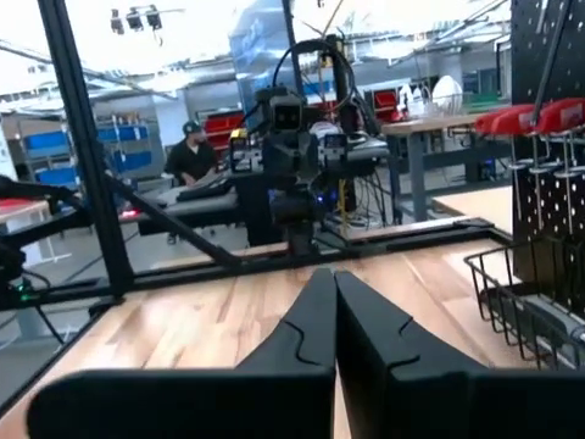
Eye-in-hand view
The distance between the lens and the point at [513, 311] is 41 centimeters.
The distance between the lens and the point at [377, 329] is 7 centimeters.
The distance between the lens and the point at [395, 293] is 57 centimeters.
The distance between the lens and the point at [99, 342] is 55 centimeters.
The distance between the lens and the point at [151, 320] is 60 centimeters.
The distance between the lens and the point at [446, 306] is 51 centimeters.
